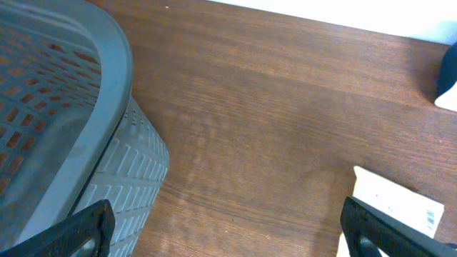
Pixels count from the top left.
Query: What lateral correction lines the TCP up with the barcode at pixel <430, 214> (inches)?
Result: 11.9 inches right
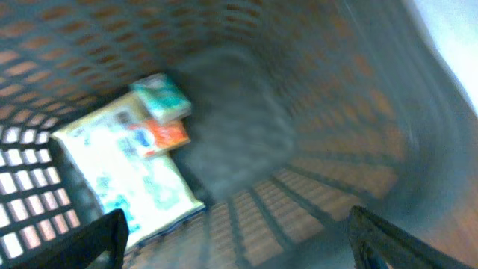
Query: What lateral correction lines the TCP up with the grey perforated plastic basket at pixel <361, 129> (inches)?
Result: 4.8 inches right
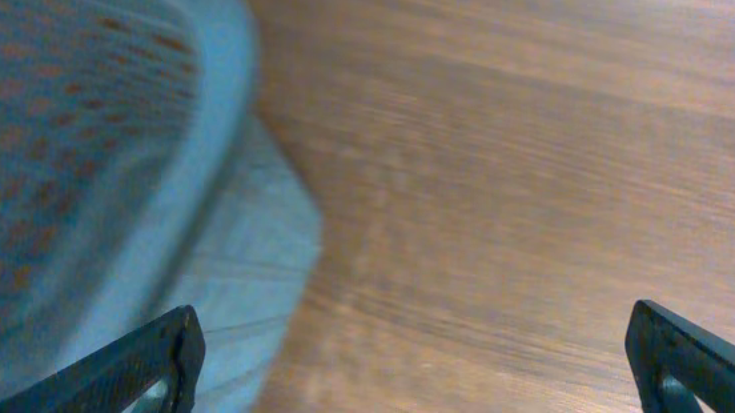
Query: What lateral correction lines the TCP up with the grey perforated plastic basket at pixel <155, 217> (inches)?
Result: 3.2 inches left
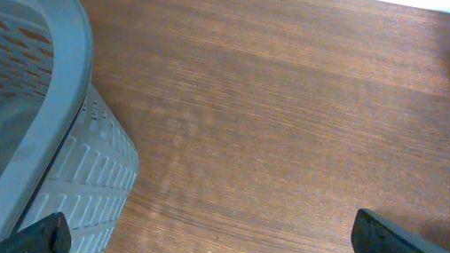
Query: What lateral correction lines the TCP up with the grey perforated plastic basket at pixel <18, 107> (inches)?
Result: 11.0 inches left
